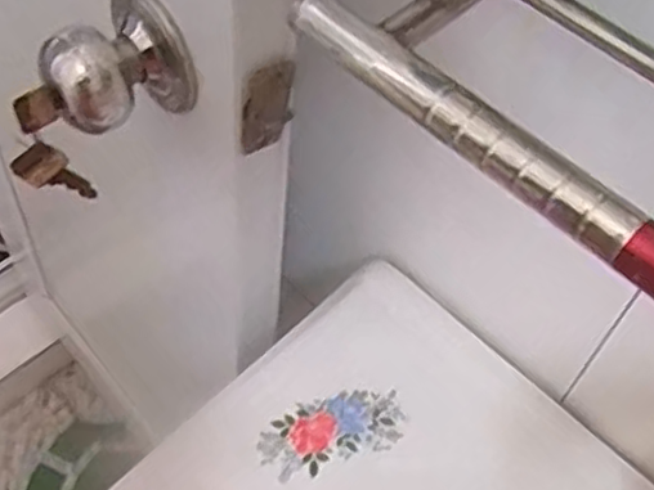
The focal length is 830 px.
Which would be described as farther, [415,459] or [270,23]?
[415,459]

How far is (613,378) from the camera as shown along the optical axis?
49.4 cm

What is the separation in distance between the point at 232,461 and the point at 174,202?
2.621 feet

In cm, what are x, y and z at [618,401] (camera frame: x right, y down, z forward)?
(17.3, 9.3, 49.5)

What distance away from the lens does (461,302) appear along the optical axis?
1.921ft

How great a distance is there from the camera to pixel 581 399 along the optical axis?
515 mm

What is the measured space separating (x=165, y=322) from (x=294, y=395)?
2.671 feet

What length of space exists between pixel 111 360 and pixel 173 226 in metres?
0.232

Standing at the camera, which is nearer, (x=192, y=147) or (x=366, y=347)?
(x=366, y=347)

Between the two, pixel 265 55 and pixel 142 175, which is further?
pixel 142 175

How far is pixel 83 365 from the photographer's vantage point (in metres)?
1.284

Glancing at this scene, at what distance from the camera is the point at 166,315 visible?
51.62 inches

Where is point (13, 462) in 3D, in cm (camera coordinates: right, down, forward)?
(-46.8, 32.5, 124.6)

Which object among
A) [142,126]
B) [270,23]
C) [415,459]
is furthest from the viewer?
[142,126]

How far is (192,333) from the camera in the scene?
4.363 feet

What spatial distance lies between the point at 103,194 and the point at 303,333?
75.9 cm

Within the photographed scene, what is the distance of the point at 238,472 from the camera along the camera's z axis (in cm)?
50.6

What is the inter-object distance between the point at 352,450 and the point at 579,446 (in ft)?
0.466

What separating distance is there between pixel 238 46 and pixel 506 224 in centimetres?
24.6

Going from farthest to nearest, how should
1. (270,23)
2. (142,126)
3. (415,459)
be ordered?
(142,126) → (415,459) → (270,23)

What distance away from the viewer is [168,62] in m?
0.420

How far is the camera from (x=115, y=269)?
1.264 meters

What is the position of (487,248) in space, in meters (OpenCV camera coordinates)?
(0.109, 0.003, 0.563)
